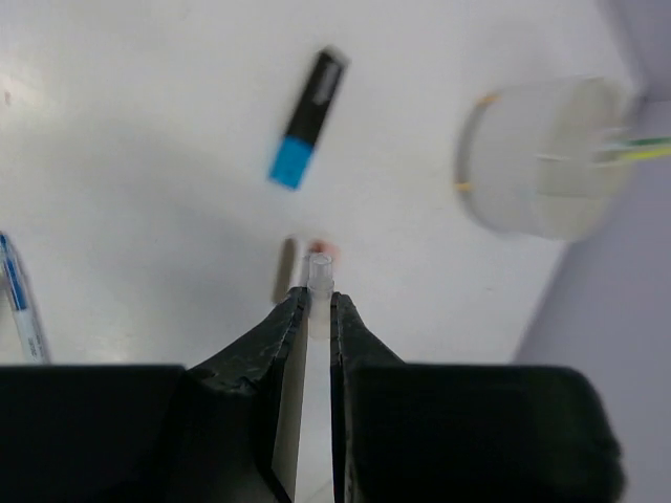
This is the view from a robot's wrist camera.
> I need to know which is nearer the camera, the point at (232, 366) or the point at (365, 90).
the point at (232, 366)
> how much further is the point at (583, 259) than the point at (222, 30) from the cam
32.4 cm
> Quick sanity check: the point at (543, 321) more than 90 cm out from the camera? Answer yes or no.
no
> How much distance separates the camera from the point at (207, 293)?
30.8 cm
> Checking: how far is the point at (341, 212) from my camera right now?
35.7 cm
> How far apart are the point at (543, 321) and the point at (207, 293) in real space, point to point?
50.4 cm
